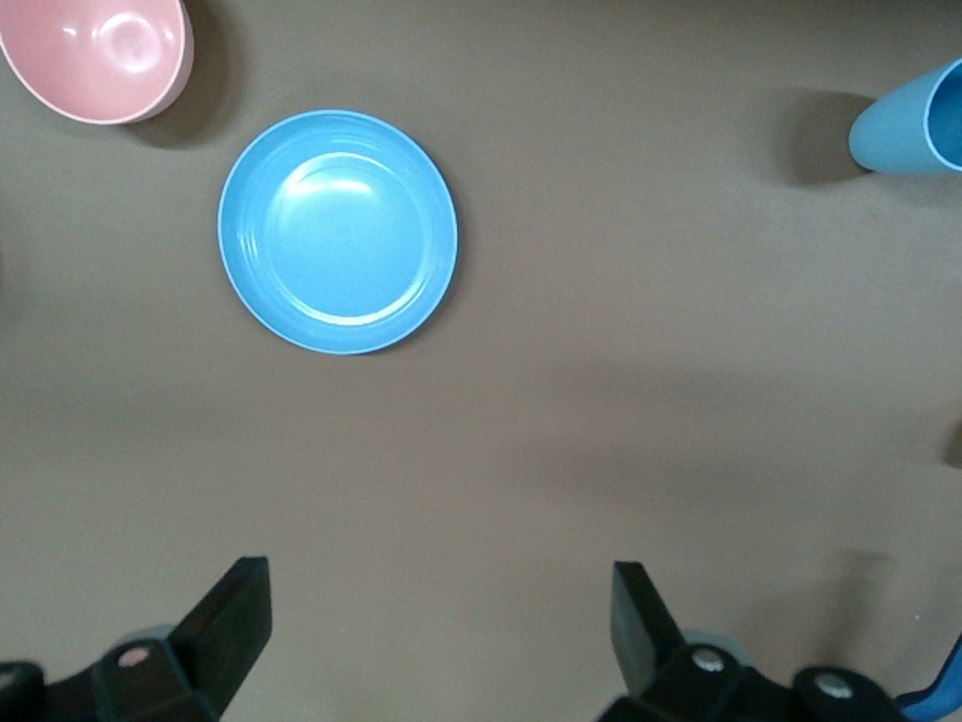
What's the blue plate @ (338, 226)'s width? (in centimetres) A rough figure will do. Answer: 20 cm
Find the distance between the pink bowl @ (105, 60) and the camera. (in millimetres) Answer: 462 mm
